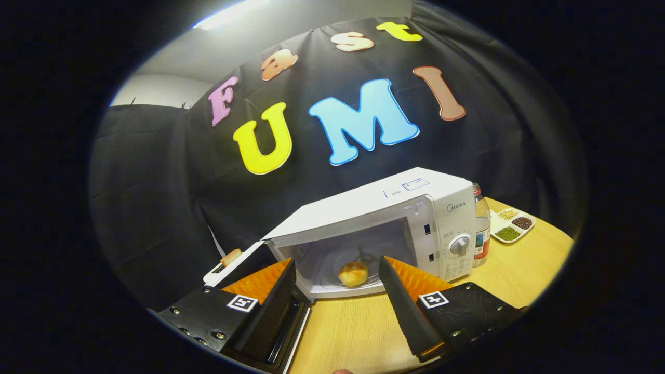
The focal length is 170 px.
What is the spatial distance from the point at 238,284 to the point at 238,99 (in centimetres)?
95.0

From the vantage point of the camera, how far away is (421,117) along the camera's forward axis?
48.7cm

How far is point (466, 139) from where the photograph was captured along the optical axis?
0.463m

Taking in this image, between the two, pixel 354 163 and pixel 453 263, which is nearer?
pixel 453 263

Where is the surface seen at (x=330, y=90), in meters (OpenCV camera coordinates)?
(-0.028, -0.456, 0.543)

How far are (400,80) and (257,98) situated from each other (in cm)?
63.3

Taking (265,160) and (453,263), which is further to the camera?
(265,160)

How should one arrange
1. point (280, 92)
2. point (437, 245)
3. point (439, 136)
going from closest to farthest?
1. point (437, 245)
2. point (439, 136)
3. point (280, 92)

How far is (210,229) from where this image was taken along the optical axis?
76.9 centimetres

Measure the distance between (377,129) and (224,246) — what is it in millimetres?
1020

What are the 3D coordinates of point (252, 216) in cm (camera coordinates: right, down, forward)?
(-39.0, 11.9, 71.1)

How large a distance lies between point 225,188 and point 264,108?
0.477 m

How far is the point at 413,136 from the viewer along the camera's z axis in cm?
51.2

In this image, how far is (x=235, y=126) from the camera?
0.665m

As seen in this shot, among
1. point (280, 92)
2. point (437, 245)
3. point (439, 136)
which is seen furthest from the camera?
point (280, 92)

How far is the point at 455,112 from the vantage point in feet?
1.464

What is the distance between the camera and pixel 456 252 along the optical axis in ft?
0.694

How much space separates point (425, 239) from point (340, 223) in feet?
0.440

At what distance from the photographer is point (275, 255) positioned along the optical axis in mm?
276

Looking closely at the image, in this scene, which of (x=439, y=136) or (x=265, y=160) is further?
(x=265, y=160)

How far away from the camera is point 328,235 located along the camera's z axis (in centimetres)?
24.6

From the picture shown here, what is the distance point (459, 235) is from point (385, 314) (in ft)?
0.733

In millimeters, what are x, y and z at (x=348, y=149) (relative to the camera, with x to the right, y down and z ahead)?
(39, -179, 579)
